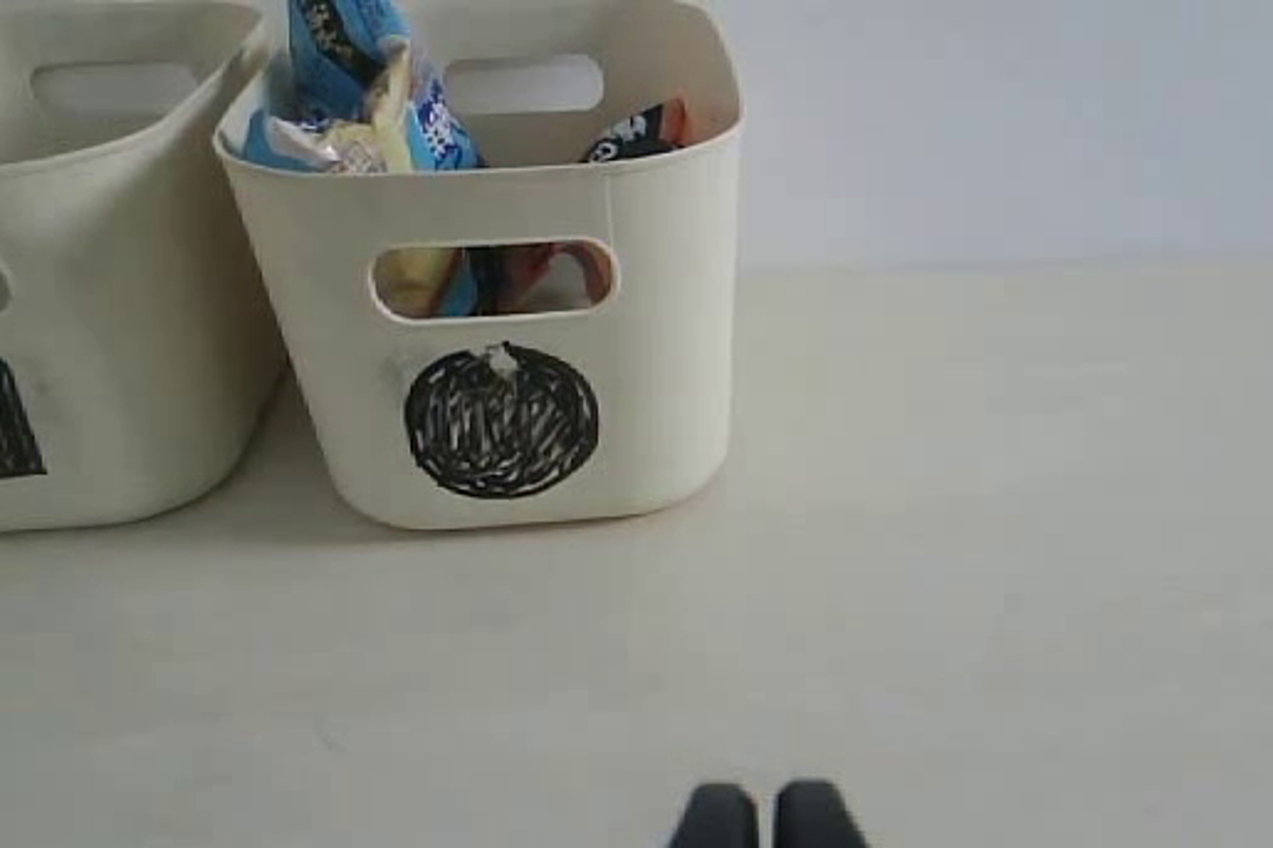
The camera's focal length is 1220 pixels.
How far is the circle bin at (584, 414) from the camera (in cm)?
40.8
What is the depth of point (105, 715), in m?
0.387
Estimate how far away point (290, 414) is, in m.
0.544
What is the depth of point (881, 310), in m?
0.636
